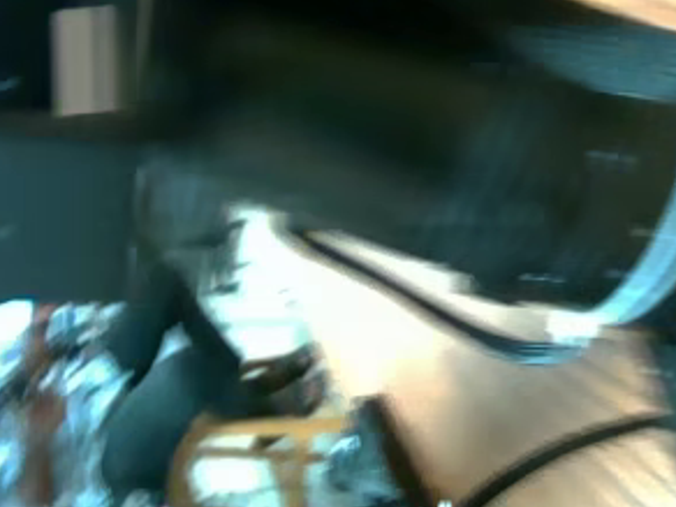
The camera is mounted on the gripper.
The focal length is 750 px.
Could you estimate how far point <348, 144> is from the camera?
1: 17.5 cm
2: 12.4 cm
2: 12.4 cm
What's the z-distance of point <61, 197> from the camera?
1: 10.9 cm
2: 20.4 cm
1: 10.9 cm
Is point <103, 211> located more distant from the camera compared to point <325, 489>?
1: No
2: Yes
1: No
